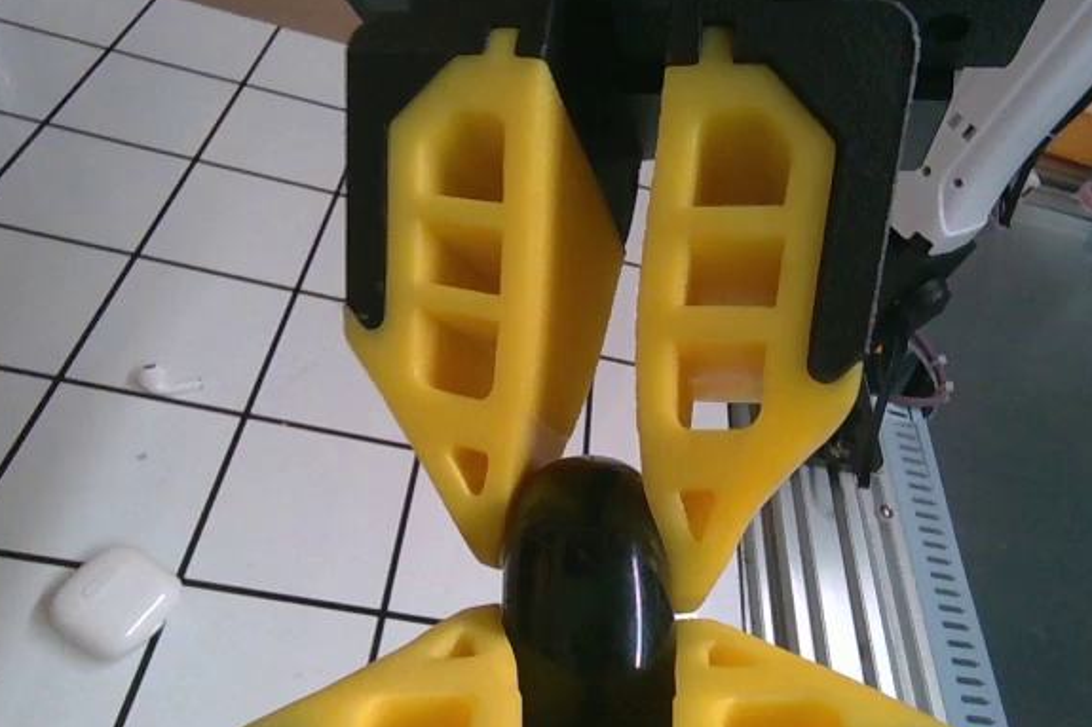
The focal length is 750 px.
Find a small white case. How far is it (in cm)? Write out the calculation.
Pixel: (122, 595)
Endpoints: (74, 571), (154, 631)
Span in pixels = sqrt((154 - 74)^2 + (631 - 571)^2) = 100 px
Physical span ≈ 4.7 cm
Distance = focal length * physical span / span in pixels = 750 * 4.7 / 100 = 35.2 cm
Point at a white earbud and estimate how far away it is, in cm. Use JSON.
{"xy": [152, 376], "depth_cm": 41.7}
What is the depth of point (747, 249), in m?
0.086
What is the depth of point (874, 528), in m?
0.491
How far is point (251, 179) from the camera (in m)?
0.535
